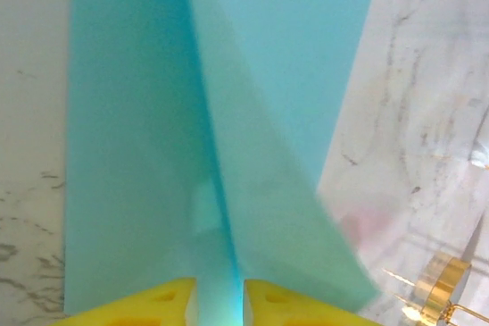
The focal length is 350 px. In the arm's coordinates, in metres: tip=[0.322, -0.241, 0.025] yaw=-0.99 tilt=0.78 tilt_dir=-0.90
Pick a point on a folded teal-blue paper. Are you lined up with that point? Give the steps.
Folded teal-blue paper: pixel (138, 154)
Spot straight below the gripper: (183, 268)
Offset right in the image: about -0.011 m
Offset up in the image: about 0.040 m
Image right, in the arm's axes = (cos(yaw), sin(yaw)) = (cos(-0.99), sin(-0.99)) = (0.549, -0.836)
Image up, in the arm's axes = (-sin(yaw), cos(yaw)) = (0.836, 0.549)
Move = offset right * image right + offset up * image up = -0.011 * (0.549, -0.836) + 0.040 * (0.836, 0.549) = (0.027, 0.031) m
New position = tip + move = (0.322, -0.241) + (0.027, 0.031) = (0.349, -0.210) m
Length of the move = sqrt(0.027^2 + 0.031^2) = 0.041 m
Lined up (within 0.02 m)? 0.041 >= 0.02, so no
